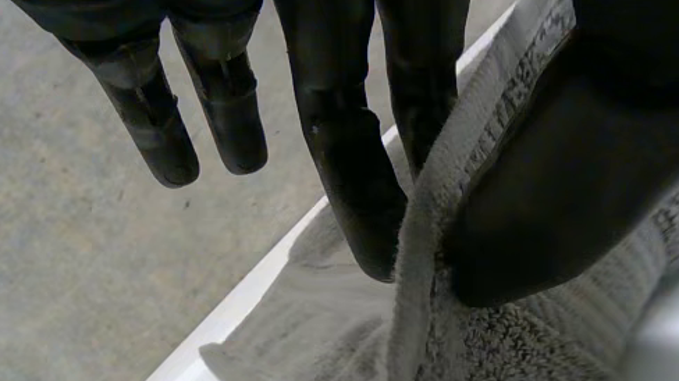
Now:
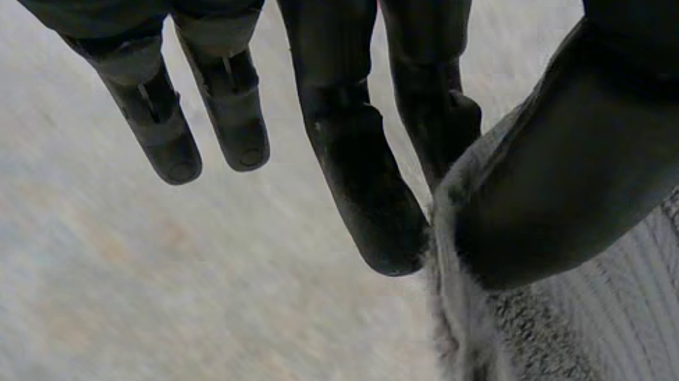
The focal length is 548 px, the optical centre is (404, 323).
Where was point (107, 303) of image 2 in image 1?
out of view
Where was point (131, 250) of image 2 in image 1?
out of view
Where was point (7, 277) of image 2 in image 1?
out of view
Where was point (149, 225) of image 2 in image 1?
out of view
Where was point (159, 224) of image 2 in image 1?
out of view
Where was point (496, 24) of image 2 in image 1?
out of view
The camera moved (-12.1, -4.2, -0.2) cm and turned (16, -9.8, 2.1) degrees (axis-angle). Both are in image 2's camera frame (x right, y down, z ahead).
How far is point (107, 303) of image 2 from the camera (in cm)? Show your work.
In image 1: out of view, so can't triangulate
Estimated depth ≈ 57.9 cm
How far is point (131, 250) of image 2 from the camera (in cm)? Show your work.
In image 1: out of view, so can't triangulate
Estimated depth ≈ 58.9 cm
